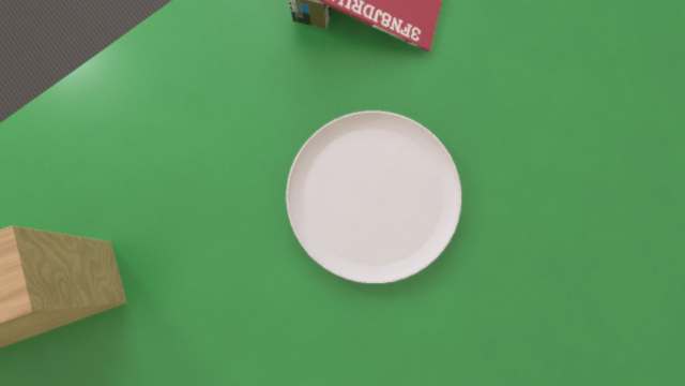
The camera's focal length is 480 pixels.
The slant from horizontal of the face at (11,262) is 0°.
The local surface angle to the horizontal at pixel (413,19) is 23°.
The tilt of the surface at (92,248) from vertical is 0°.
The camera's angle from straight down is 10°.
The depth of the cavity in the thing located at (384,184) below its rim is 7 millimeters.
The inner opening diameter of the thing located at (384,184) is 137 millimeters.
